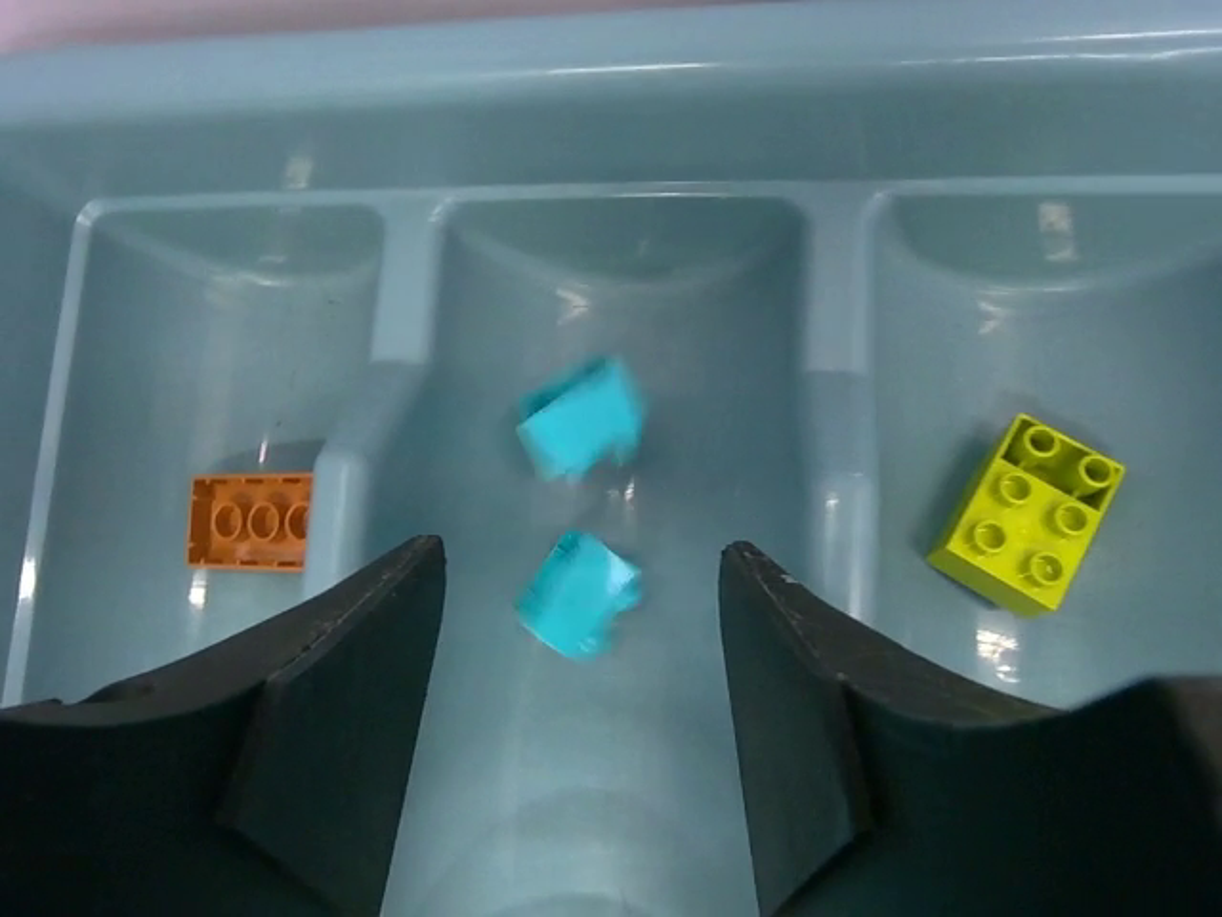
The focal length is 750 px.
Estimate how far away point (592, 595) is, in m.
0.225
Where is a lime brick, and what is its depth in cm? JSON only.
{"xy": [1026, 511], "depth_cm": 20.2}
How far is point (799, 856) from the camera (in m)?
0.087
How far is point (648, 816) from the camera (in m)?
0.217
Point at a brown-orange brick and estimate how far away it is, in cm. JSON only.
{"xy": [249, 524], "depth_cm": 24.5}
